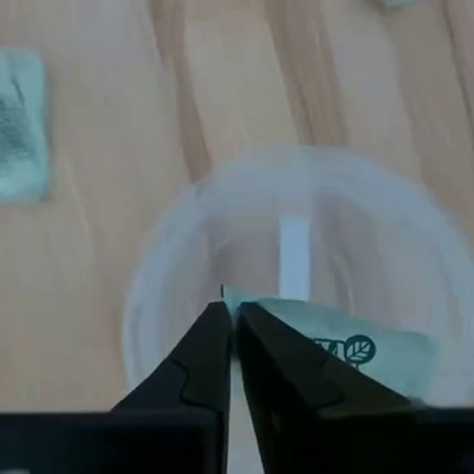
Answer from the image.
the pale green sachet at x=0, y=71 horizontal side vs hand - left
the pale green sachet at x=0, y=71 vertical displacement from fingertip boresight, wrist camera - 6.2 cm up
forward distance from the jaw tips along the tool axis to the pale green sachet at x=0, y=71 - 9.0 cm
